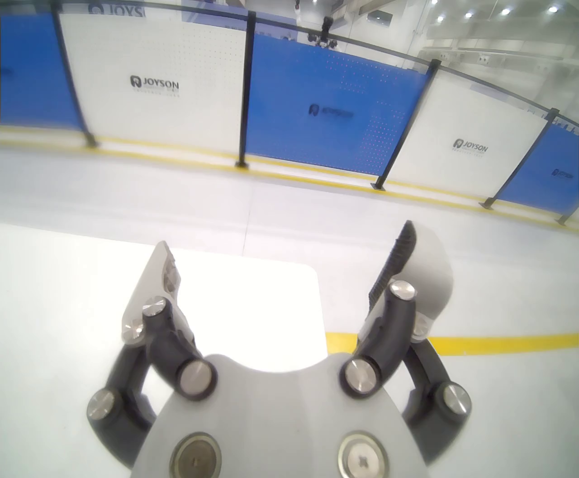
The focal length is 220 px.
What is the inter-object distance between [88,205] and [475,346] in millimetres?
2455

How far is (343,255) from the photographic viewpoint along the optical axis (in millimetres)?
1409

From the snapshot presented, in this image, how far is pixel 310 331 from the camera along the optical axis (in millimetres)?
382

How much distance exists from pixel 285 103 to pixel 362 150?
83.3 cm

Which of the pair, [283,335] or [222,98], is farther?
[222,98]

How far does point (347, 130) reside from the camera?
1931 millimetres

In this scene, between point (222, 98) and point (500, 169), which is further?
point (500, 169)

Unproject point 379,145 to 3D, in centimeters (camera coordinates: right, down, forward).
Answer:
(91.5, -80.3, 201.9)

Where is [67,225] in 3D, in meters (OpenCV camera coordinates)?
(-1.310, -0.032, 1.261)

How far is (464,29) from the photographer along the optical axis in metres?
1.56

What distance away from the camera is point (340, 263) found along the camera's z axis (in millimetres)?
1350

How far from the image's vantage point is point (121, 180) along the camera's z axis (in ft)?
5.37

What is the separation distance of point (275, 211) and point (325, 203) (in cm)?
45.3

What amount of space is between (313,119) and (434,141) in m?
1.20

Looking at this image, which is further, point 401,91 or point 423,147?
point 423,147

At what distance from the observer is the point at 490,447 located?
2.413 feet

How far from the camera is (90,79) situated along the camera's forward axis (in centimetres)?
164.0

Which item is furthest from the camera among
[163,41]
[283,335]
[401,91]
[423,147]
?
[423,147]

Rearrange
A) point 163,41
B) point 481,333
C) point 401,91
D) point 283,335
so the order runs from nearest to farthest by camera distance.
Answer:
1. point 283,335
2. point 481,333
3. point 163,41
4. point 401,91

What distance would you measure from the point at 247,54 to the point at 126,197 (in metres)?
1.38

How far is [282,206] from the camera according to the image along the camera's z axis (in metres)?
1.70

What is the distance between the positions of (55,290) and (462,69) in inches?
108.21

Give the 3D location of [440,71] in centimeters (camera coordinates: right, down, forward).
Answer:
(127.8, -128.9, 163.8)
